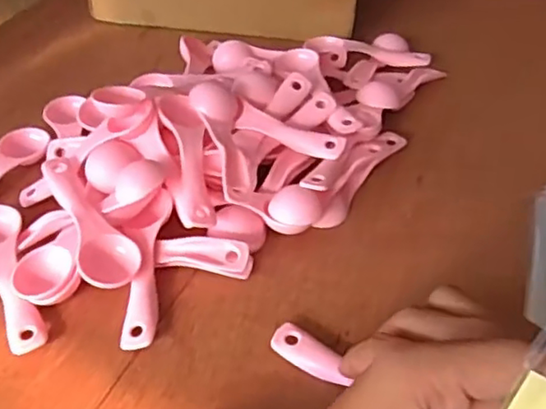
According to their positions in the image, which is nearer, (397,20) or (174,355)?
(174,355)

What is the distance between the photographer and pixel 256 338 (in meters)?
0.375

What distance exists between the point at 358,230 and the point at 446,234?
0.058m

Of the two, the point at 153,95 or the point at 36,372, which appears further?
the point at 153,95

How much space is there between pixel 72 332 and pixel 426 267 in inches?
8.70

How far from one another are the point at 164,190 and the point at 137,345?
111mm

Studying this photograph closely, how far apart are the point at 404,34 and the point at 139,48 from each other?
0.267m

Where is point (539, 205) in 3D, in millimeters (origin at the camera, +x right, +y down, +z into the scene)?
(189, 1, 445)

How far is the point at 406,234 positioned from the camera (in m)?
0.428

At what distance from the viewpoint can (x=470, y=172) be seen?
480 mm

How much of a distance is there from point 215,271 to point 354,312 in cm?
8.9

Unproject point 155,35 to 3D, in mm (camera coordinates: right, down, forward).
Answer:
(-119, -171, 639)

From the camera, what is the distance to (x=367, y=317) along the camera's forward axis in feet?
1.252

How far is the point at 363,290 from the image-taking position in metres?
0.397

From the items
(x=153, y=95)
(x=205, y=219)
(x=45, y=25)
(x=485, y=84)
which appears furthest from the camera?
(x=45, y=25)

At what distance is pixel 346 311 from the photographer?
15.18 inches

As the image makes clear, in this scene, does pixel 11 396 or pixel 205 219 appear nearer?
pixel 11 396

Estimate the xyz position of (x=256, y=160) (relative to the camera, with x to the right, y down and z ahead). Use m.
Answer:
(-0.012, -0.032, 0.457)

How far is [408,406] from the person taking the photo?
21.2 centimetres

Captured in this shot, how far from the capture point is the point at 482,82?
0.572 metres

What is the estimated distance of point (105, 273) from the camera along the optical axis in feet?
1.244

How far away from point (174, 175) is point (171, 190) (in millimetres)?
10

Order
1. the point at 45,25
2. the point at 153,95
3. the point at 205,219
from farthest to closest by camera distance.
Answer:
1. the point at 45,25
2. the point at 153,95
3. the point at 205,219
